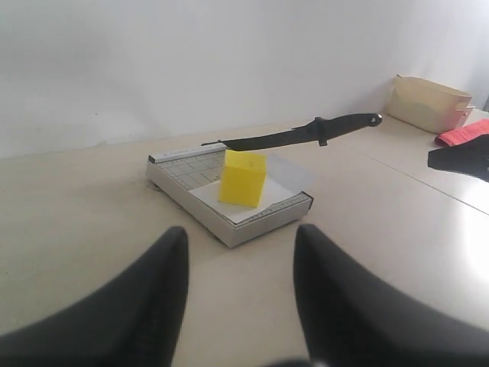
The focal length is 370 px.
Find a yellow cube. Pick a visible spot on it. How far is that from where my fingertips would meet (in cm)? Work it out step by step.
Where the fingertips would meet: at (238, 252), depth ≈ 12.1 cm
Yellow cube: at (243, 175), depth ≈ 52.3 cm
Ahead = object depth - fingertip depth = 52.3 - 12.1 = 40.2 cm
Right of the fingertips ≈ 0.6 cm
Down from the fingertips ≈ -1.6 cm
Distance = √(ahead² + right² + down²) = √(40.2² + 0.6² + (-1.6)²) = 40.2 cm
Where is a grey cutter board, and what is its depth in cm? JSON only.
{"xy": [180, 171], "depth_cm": 60.2}
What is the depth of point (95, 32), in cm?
60.7
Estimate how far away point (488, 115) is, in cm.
171.4
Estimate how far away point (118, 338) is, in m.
0.060
